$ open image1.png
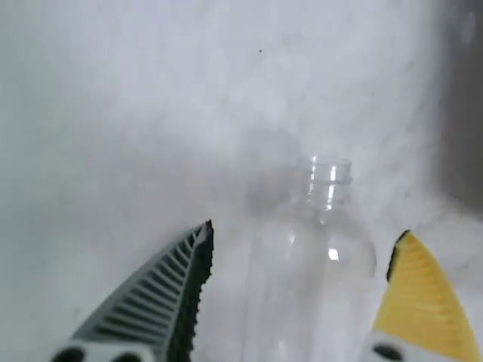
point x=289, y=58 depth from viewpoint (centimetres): 12.8
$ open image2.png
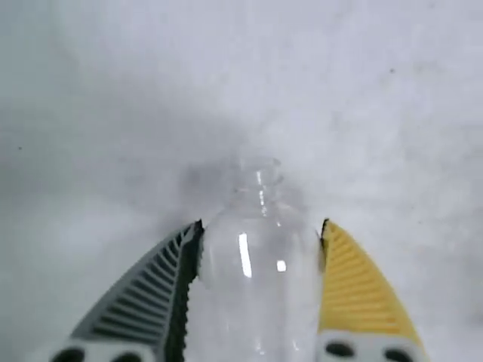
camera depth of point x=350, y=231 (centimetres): 13.5
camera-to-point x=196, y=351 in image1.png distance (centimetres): 14.8
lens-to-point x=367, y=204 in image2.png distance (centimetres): 13.2
